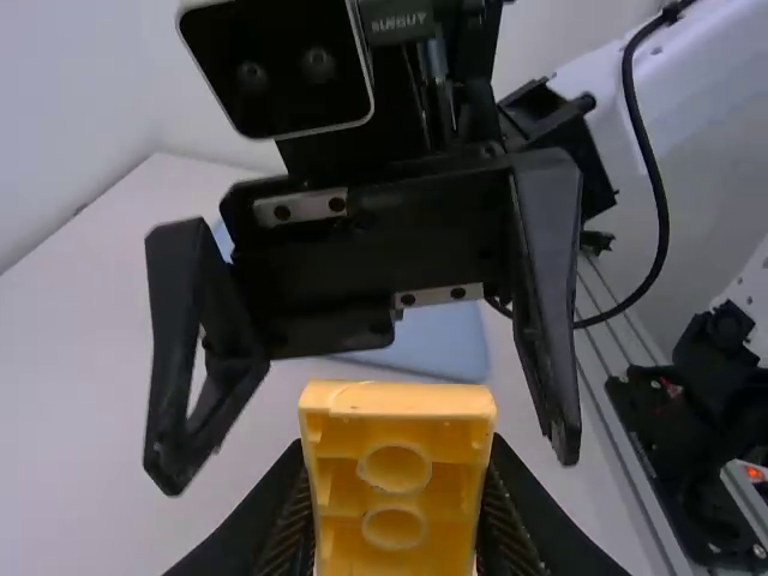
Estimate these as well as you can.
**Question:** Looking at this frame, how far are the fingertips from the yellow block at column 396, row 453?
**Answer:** Around 2.0 centimetres to the yellow block at column 396, row 453.

